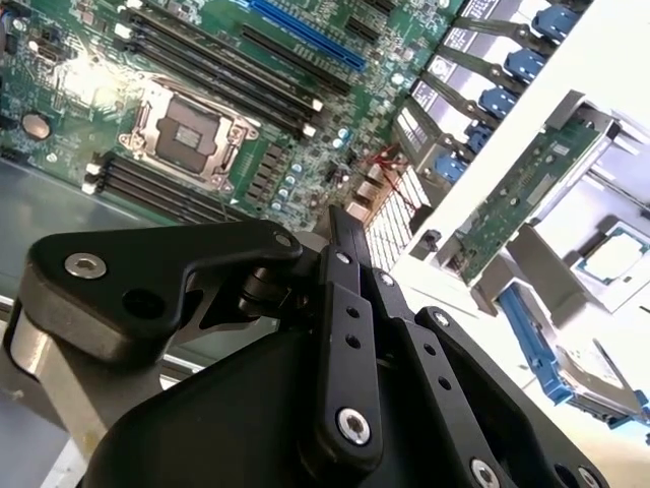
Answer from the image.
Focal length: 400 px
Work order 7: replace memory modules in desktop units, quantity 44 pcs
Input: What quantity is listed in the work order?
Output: 44 pcs
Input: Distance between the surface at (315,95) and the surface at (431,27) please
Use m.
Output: 0.097 metres
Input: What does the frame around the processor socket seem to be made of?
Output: It seems to be made of shiny metal.
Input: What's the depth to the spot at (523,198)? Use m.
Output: 0.318 metres
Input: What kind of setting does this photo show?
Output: It shows the inside of an opened computer with its circuit board exposed.
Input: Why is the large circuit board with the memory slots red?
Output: It's green, not red.
